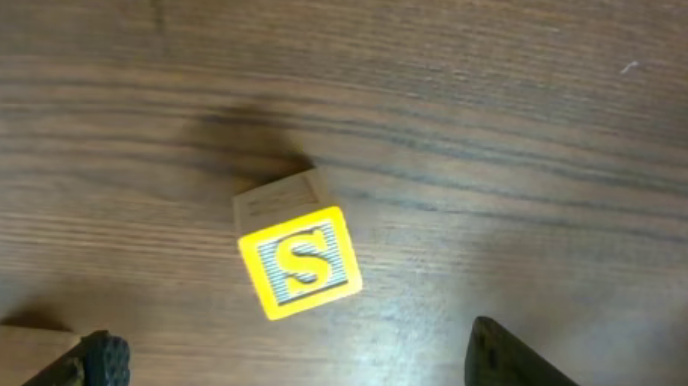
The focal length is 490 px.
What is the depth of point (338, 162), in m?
0.164
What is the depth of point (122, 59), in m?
0.144
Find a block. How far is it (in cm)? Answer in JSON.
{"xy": [290, 220], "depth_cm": 13.7}
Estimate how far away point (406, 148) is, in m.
0.165
